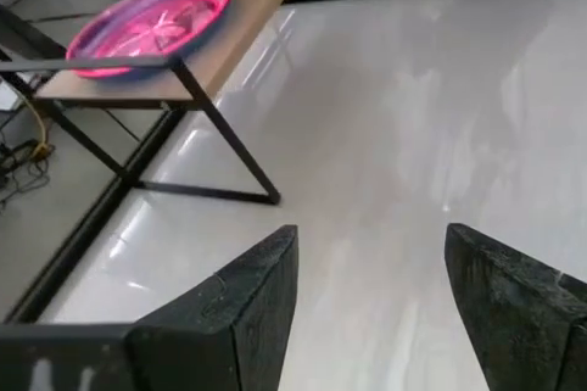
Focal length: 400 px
Operator: does the tool need to go right to center on the translucent pink plate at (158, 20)
Robot: No
Operator: if the hand moves 0.1 meters straight ahead, does it still fall short of the translucent pink plate
Robot: Yes
Operator: Find the gripper-frame vertical offset from the pointing axis to the translucent pink plate. Give it in m.
Robot: 0.070 up
